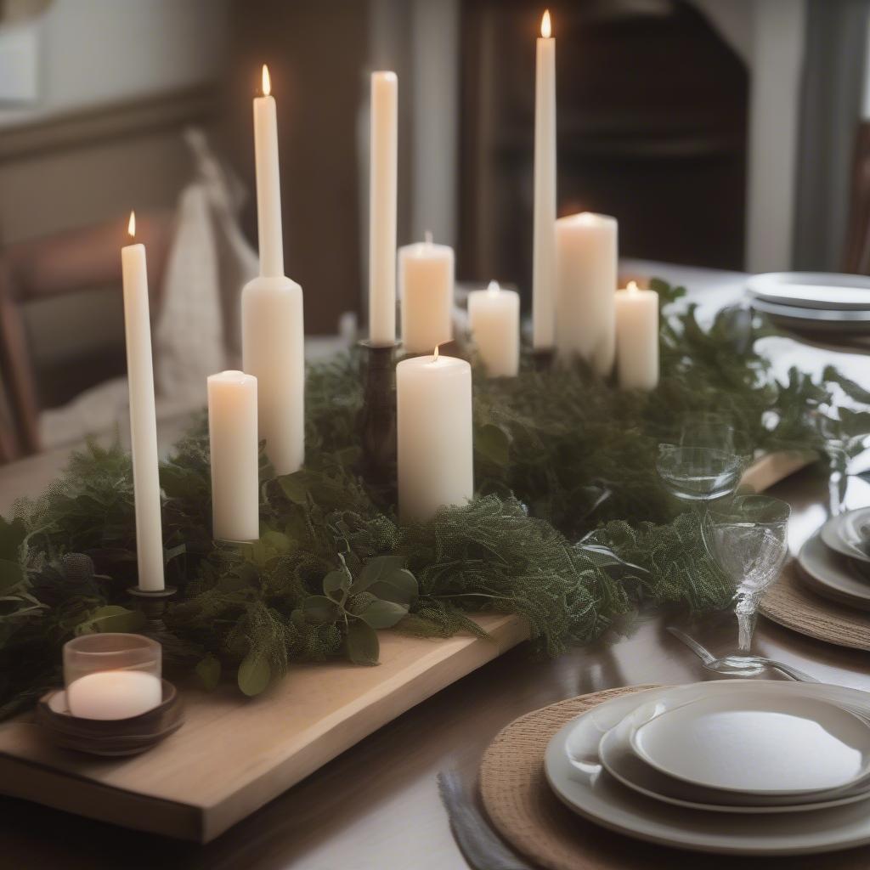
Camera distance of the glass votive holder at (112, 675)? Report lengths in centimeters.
135.7 centimeters
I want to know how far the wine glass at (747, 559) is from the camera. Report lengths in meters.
1.556 meters
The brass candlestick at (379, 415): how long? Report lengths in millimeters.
137 millimeters
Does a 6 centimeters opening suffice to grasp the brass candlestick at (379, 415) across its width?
Yes
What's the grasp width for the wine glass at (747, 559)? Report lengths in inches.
2.4 inches
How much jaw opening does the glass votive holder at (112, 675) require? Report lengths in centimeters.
6.9 centimeters
